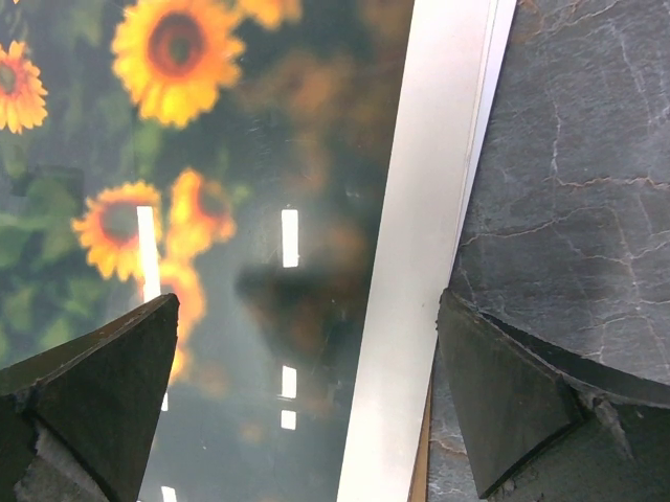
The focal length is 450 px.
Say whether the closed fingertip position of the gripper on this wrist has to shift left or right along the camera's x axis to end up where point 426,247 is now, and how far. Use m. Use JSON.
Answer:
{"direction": "right", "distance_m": 0.040}

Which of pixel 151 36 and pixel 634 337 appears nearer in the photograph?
pixel 634 337

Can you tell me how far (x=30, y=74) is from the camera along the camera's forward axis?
192 millimetres

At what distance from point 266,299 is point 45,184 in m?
0.117

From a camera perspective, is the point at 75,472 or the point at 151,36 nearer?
the point at 75,472

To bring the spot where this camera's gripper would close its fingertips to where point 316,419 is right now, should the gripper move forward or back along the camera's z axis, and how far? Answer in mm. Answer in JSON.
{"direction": "forward", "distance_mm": 21}

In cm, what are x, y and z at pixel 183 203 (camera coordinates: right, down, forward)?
(-6.0, -1.9, 17.7)

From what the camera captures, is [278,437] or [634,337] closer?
[634,337]

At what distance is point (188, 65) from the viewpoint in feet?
0.560

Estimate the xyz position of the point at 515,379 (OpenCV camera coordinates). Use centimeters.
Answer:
(3.7, 2.6, 9.4)

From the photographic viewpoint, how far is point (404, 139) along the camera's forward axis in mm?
152

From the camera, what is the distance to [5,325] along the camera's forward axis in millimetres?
210

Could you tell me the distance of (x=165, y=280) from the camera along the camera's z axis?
0.598 ft

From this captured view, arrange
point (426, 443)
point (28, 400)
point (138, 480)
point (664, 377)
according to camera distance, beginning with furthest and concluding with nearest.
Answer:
point (426, 443)
point (664, 377)
point (138, 480)
point (28, 400)

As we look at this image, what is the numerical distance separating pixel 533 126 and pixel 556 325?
2.48 inches

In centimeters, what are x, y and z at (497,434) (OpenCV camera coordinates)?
(3.6, 4.1, 10.3)

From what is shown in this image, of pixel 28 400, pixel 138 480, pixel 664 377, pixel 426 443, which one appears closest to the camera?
pixel 28 400

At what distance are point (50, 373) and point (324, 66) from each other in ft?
0.412

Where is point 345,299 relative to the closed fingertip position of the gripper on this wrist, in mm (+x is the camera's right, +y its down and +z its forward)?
(13, 0, 13)

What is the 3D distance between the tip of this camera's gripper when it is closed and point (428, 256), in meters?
0.044

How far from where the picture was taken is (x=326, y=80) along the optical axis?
0.514 ft

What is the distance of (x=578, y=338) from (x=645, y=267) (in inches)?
1.12

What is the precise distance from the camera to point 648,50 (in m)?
0.133

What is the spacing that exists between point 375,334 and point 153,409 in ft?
0.251

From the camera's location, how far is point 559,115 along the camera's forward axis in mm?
141

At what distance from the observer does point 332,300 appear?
0.538 ft

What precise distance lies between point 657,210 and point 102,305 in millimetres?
208
